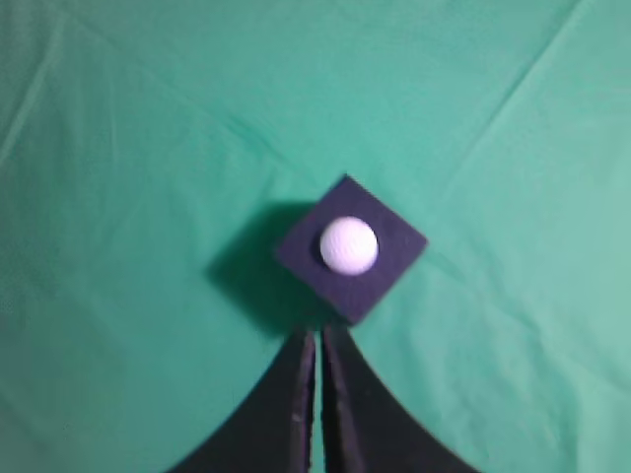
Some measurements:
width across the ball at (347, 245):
4 cm
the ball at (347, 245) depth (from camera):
36 cm
